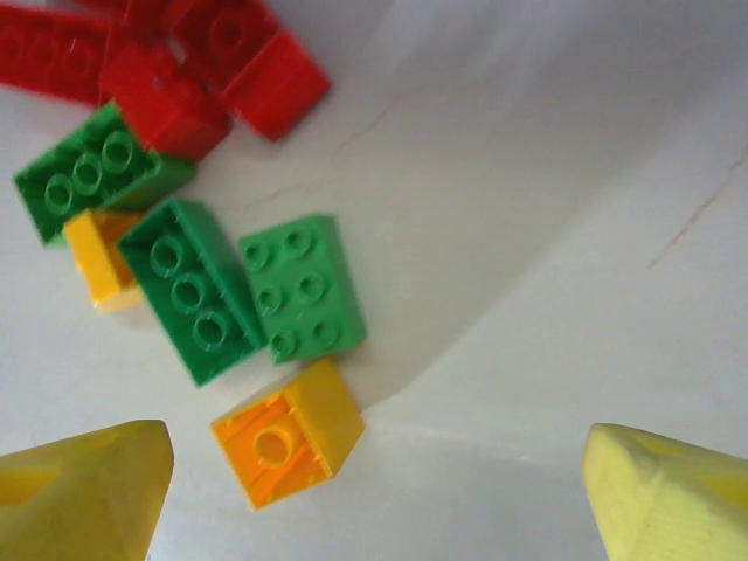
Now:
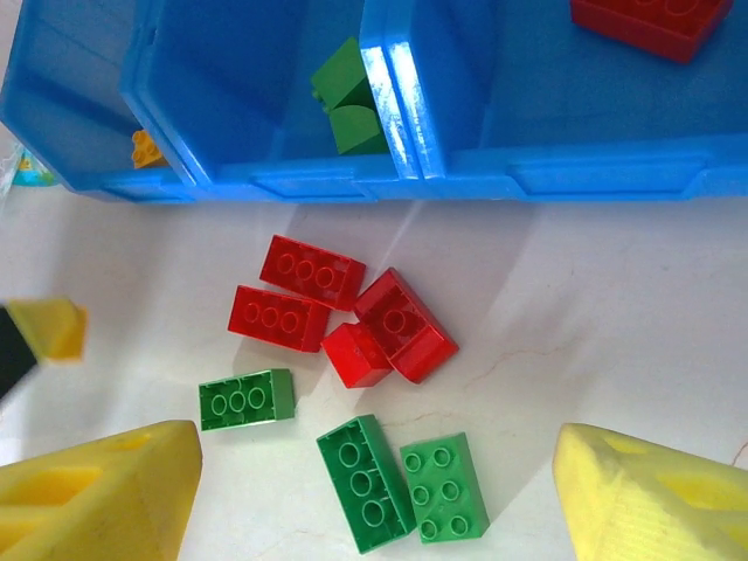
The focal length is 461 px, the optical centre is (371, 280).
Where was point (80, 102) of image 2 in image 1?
out of view
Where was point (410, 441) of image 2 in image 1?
[256, 228]
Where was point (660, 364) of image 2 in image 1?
[622, 96]
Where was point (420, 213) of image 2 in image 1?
out of view
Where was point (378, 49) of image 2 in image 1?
out of view
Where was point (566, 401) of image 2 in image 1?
[483, 159]
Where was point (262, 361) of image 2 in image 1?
[33, 129]
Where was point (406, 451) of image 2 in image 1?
[247, 242]
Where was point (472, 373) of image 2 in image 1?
[351, 126]
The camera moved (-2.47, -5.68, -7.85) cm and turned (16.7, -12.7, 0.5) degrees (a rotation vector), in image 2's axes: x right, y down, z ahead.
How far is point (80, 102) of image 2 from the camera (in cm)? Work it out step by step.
Same point in image 1: out of view, so can't triangulate
Estimated depth ~ 35.5 cm
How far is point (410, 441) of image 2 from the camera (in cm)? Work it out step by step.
Same point in image 1: (256, 228)
Lens distortion: small
Corrected for the turn = (256, 228) rotated by (-16.7, 12.7, -0.5) degrees = (361, 364)
Shift in y = 364 - 441 = -77 px
Pixels from centre = 364 - 280 = 84 px
Depth = (focal length * move down - pixels from centre * move ahead) / shift = (461 * (-5.68) - 84 * (-7.85)) / (-77) = (-2618.48 - (-659.4)) / (-77) = -1959.08 / (-77) = 25.4 cm
